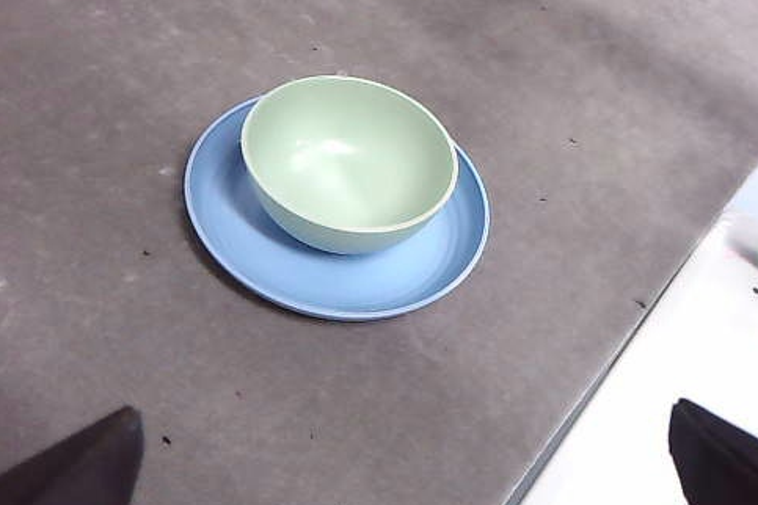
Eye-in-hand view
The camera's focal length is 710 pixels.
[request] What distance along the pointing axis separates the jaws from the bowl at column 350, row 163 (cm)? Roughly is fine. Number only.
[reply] 39
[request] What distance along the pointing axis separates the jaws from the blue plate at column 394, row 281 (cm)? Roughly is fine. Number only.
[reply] 31
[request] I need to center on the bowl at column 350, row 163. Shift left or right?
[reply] left
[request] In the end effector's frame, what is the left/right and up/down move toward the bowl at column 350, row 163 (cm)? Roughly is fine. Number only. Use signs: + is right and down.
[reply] -4, 5
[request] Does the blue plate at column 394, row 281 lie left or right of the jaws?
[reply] left
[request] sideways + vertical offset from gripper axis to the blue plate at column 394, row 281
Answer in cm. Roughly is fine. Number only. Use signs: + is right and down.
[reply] -1, 11
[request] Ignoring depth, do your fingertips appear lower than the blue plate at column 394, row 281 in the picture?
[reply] yes
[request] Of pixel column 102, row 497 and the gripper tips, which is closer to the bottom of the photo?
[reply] pixel column 102, row 497
